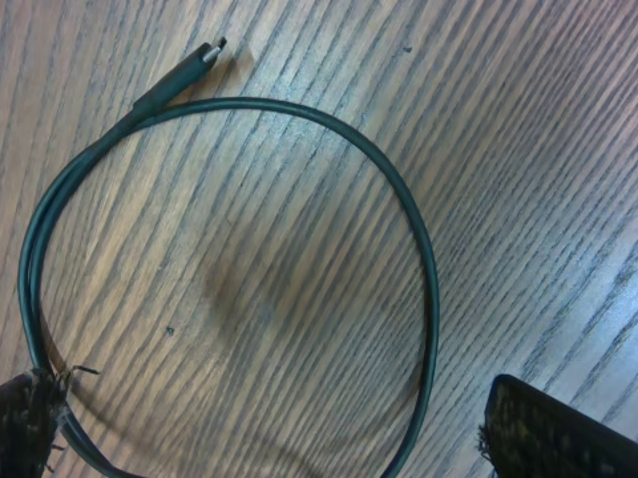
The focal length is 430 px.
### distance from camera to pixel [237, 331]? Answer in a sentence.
The z-distance from the camera to pixel [237, 331] is 17.2 cm.

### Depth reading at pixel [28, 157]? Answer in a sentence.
The camera sees pixel [28, 157] at a depth of 16.7 cm.

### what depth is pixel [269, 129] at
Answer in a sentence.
The camera is separated from pixel [269, 129] by 15.3 cm.

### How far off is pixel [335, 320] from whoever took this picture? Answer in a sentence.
From the viewpoint of this photo, pixel [335, 320] is 16.6 cm away.

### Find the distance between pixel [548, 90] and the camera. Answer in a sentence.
The depth of pixel [548, 90] is 14.1 cm.

